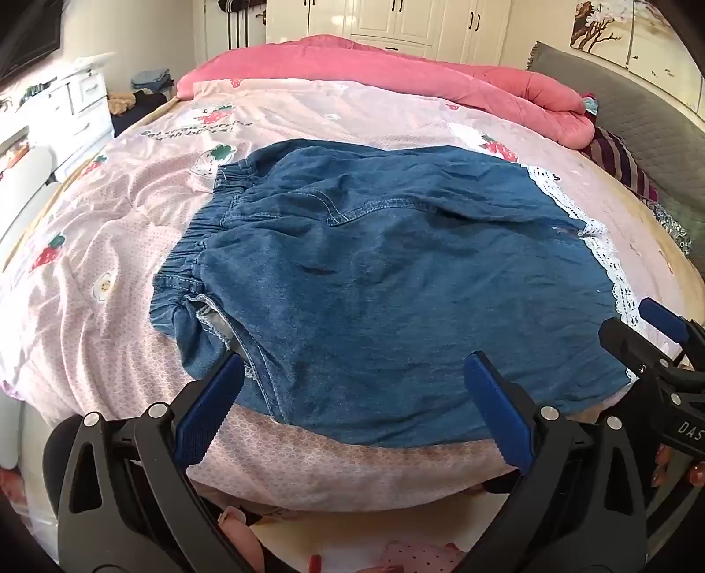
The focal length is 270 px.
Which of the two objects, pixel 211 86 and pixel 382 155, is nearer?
pixel 382 155

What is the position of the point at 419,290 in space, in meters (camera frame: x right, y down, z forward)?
(0.049, 0.006, 0.192)

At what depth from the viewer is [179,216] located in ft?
0.761

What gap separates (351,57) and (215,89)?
408 millimetres

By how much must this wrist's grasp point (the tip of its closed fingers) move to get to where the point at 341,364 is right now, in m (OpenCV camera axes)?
(-0.005, 0.009, 0.009)

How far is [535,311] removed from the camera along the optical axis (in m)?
0.187

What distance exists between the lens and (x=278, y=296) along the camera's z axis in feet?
0.480

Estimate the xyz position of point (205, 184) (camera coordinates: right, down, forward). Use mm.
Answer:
(-173, -114, 272)

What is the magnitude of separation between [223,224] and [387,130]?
358 mm

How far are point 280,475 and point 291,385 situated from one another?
0.226 ft

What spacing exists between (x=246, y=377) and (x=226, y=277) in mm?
61

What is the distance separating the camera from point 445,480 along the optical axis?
147 millimetres

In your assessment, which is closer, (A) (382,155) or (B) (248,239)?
(B) (248,239)

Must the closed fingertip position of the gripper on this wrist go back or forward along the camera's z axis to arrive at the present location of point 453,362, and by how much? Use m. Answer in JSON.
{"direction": "forward", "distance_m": 0.029}

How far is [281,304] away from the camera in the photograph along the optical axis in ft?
0.472

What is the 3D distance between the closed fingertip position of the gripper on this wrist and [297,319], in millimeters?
34

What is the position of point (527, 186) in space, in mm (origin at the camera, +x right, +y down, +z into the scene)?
(267, -145, 333)

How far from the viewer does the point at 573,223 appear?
0.264 metres

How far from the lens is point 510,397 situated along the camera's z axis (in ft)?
0.236

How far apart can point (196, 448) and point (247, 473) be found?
0.312 ft

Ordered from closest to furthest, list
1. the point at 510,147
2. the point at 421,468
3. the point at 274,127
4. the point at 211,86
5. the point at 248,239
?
the point at 421,468
the point at 248,239
the point at 274,127
the point at 510,147
the point at 211,86

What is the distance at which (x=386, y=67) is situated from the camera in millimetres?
584

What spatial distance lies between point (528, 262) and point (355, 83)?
655 millimetres

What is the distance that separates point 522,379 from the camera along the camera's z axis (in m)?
0.157

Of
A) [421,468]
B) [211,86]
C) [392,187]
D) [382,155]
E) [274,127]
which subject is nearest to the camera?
[421,468]

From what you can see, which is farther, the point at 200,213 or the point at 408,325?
the point at 200,213

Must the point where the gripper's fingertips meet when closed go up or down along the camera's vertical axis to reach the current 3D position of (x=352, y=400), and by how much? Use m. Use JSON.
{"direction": "down", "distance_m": 0.027}
